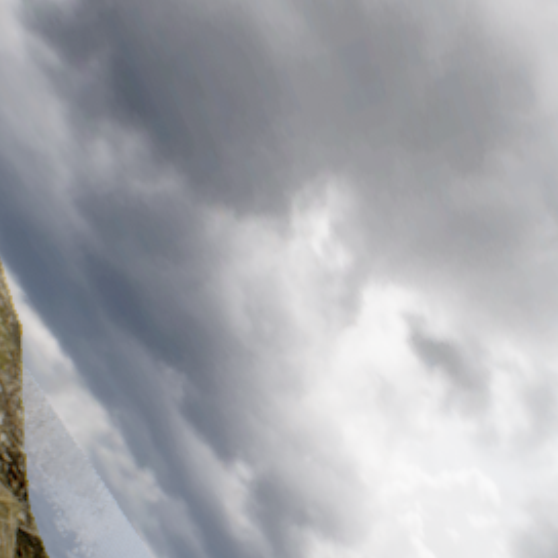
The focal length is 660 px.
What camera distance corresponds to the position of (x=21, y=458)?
181 feet

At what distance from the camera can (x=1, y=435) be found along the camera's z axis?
54.7 metres

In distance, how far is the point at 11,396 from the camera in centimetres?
5863

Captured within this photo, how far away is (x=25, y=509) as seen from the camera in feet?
170

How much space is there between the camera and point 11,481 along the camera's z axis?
173 ft

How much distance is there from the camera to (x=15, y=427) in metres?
56.8
